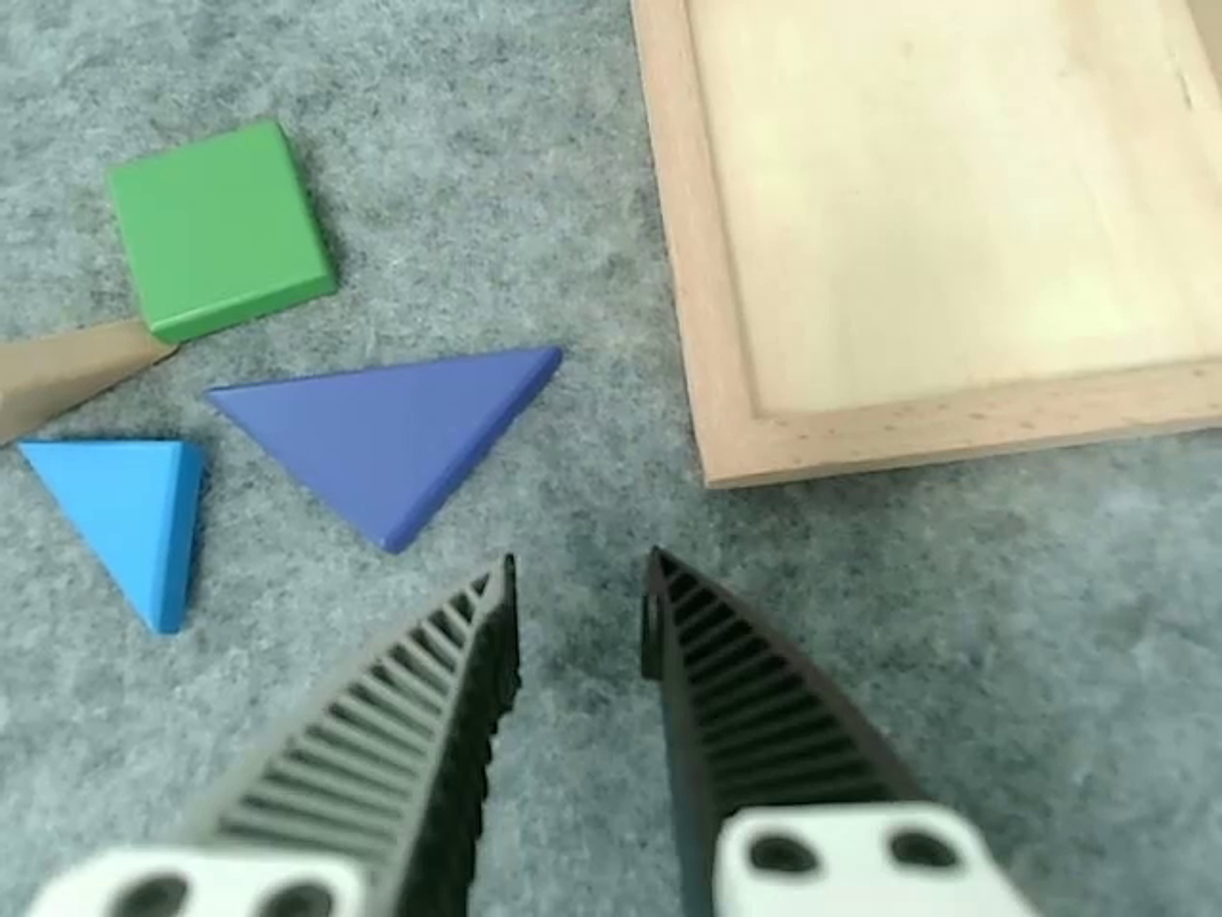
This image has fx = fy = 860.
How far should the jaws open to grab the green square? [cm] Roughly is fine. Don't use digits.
four centimetres
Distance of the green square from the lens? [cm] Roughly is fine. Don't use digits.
seventeen centimetres
